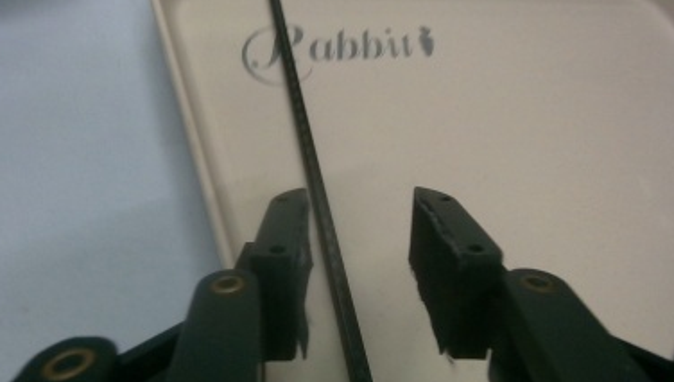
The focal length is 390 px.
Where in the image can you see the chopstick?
(316, 198)

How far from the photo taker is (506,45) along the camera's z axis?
22.2 cm

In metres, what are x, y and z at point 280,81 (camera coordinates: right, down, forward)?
(-0.023, -0.044, 0.156)

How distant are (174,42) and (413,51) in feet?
0.359

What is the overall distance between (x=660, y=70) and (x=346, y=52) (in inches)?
9.32

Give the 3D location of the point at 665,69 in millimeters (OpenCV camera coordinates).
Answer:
(226, -84, 276)

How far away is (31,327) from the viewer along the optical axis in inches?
3.80

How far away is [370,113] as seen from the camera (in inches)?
6.49

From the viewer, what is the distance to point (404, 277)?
0.451 feet

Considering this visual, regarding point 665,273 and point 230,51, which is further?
point 665,273

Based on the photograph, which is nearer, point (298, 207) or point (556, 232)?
point (298, 207)

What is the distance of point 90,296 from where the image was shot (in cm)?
10.4

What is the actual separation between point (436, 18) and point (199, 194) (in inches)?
6.21

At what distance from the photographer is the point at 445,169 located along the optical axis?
0.545ft

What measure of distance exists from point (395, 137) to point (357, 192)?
0.034 metres

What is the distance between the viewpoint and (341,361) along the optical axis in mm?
118

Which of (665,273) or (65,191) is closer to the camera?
(65,191)

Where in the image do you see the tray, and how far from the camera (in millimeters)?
(524, 117), 200 millimeters

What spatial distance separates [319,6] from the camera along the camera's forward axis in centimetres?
18.3
